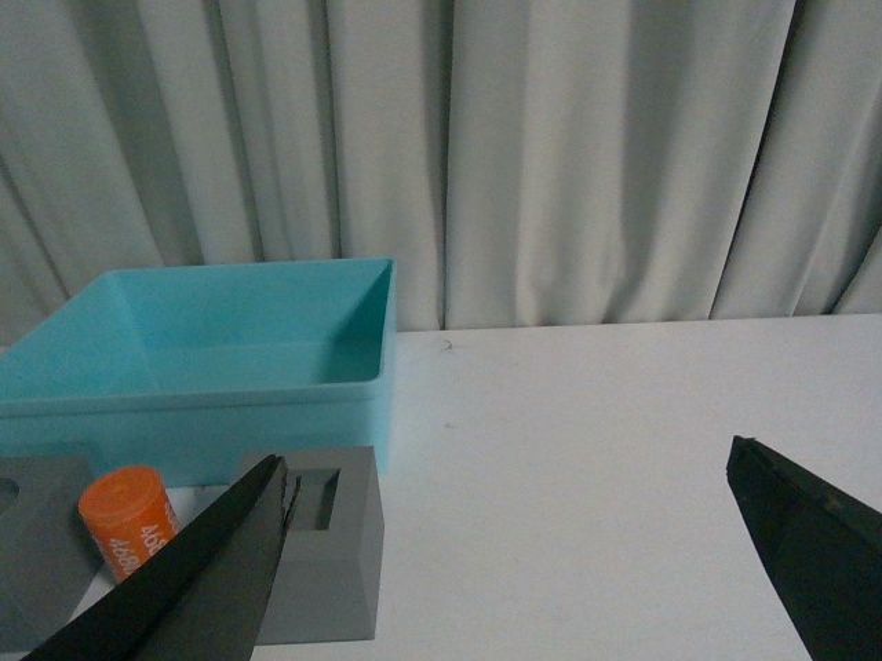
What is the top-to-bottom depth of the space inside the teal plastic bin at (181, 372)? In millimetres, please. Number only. 96
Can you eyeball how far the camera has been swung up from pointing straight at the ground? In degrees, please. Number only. 59
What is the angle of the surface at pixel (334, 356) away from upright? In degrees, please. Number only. 90
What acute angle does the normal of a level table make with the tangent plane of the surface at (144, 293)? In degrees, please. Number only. 1
